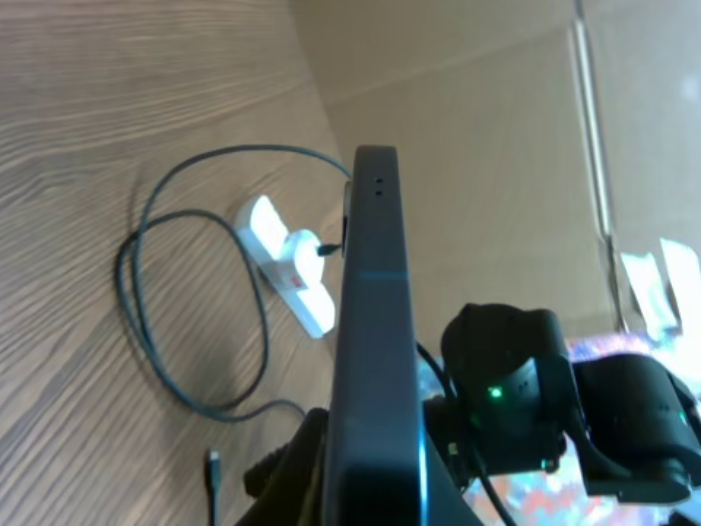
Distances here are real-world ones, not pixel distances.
Input: Now find how far the point at (526, 389) is from the point at (183, 414).
Output: Approximately 25.9 centimetres.
Input: Please tell me the depth of the point at (393, 319) as seen from the camera.
Output: Around 7.8 centimetres.
Input: how far away is the point at (660, 485) from the camera in this shot
Output: It's roughly 27.2 centimetres from the lens.
Input: What is the depth value of the point at (183, 414)?
Output: Its depth is about 37.4 centimetres.
Input: The point at (526, 389) — depth?
Output: 26.9 centimetres, roughly.
